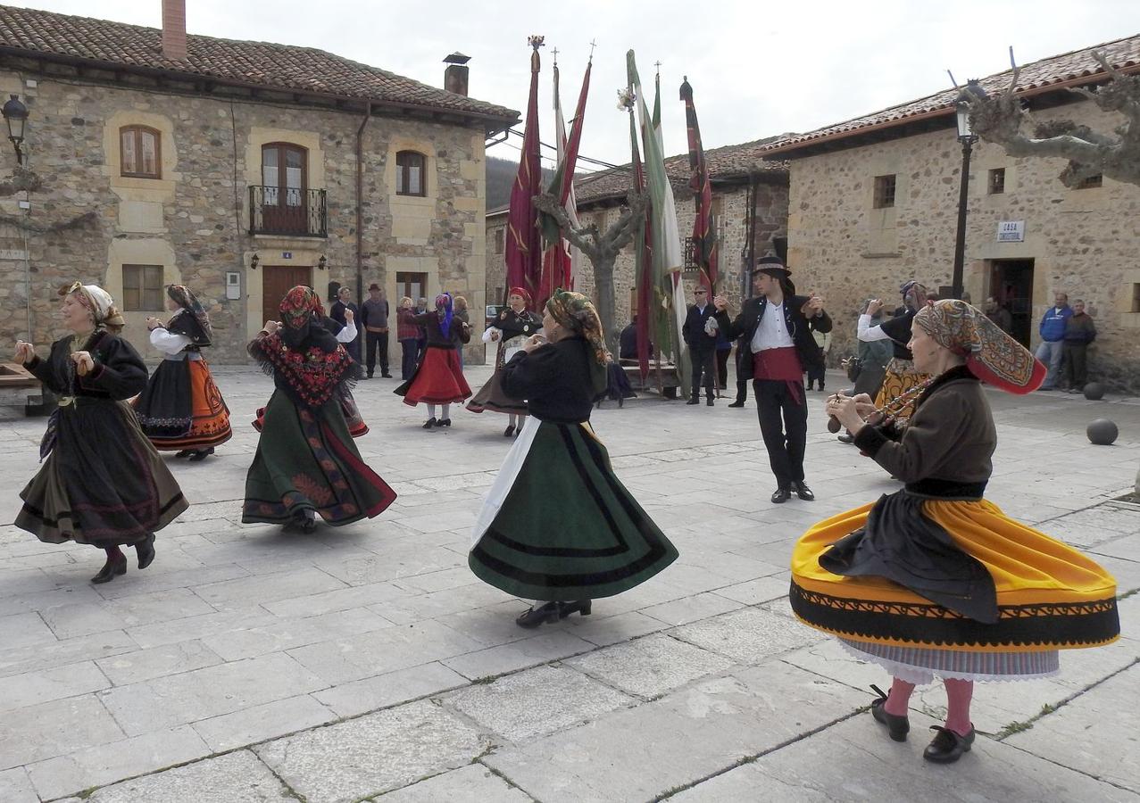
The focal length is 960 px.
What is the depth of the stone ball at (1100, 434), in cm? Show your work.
Edge pixels: (1085, 432), (1118, 432)
Real span ≈ 34.4 cm
Span in pixels = 1118 − 1085 = 33 px
Distance = focal length × real span / span in pixels = 960 × 34.4 / 33 = 1000.7 cm
